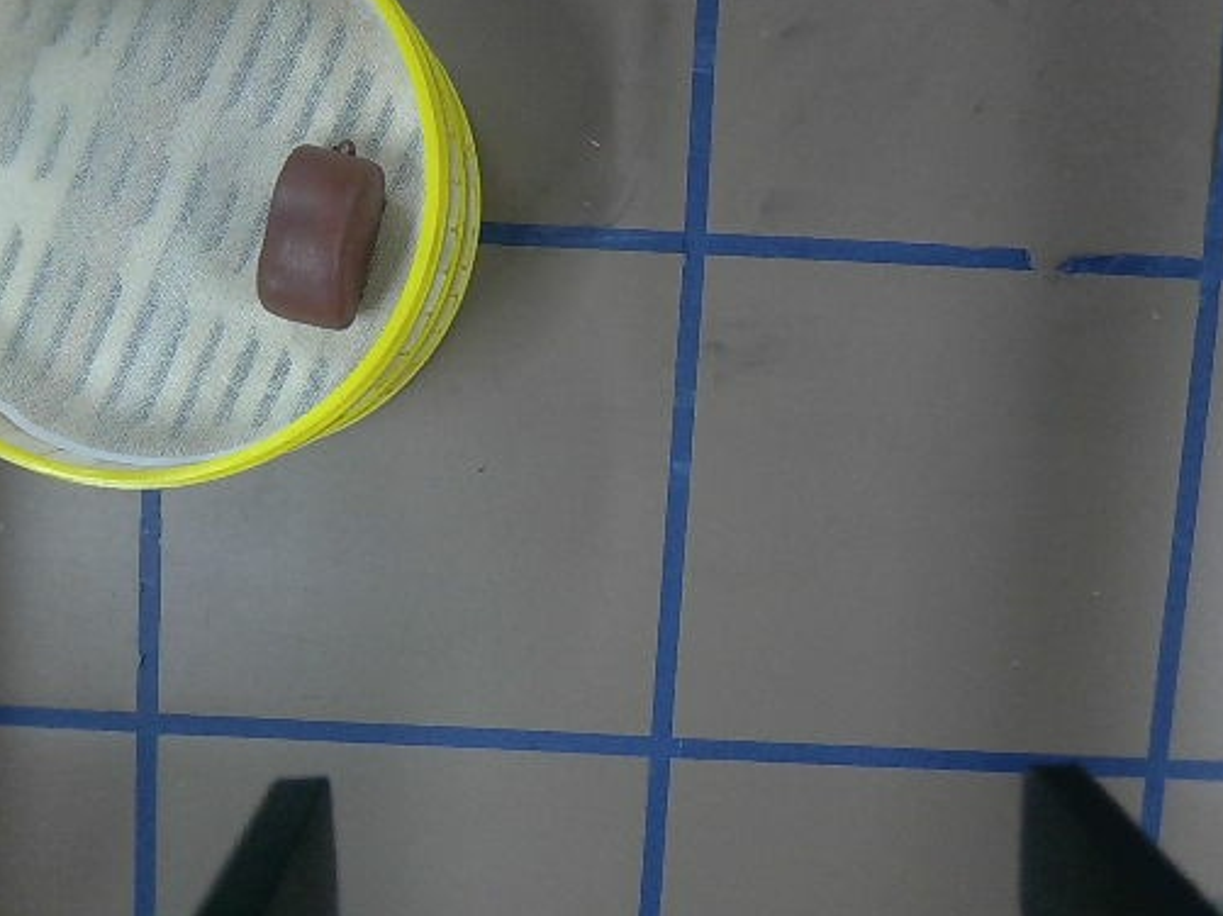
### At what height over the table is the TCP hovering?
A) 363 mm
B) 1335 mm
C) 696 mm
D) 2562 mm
A

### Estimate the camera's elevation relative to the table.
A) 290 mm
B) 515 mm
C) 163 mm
B

